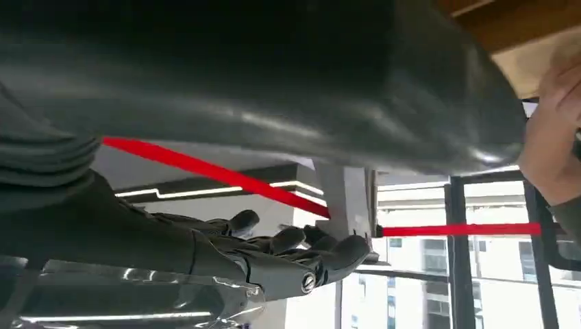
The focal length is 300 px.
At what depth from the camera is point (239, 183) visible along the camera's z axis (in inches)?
36.16

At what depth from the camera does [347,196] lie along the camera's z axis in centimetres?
121.9

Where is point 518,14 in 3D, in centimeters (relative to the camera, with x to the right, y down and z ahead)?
(14.0, -9.4, 18.1)

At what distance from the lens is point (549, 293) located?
2.403 metres

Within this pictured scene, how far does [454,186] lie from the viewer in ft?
10.048

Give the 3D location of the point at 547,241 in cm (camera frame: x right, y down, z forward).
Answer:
(79.4, 23.2, 90.7)

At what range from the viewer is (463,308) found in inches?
104.98

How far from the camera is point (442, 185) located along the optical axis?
3.140m

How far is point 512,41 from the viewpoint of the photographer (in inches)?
7.10

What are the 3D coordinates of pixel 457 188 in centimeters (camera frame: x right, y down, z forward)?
(172.1, 22.9, 305.0)

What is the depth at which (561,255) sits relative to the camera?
2.858 feet

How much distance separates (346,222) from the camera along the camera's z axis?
1182mm
